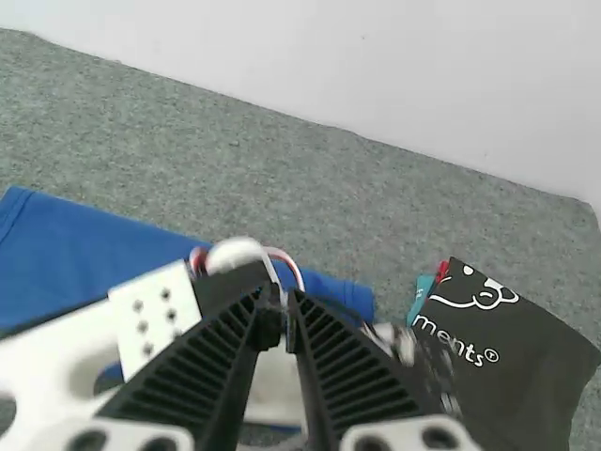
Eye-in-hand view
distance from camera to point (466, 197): 57.9 cm
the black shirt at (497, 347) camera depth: 37.5 cm
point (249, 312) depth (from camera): 12.1 cm
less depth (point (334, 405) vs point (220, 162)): point (334, 405)
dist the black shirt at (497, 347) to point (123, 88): 50.1 cm
